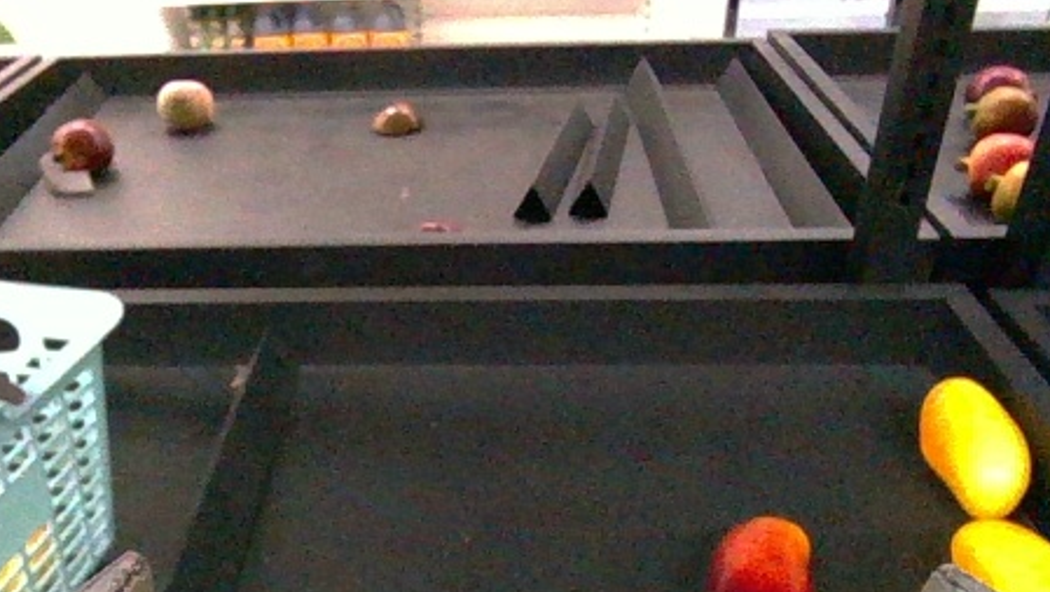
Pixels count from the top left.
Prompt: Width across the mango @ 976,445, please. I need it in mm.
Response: approx. 67mm

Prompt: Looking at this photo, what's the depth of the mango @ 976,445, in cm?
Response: approx. 66.6cm

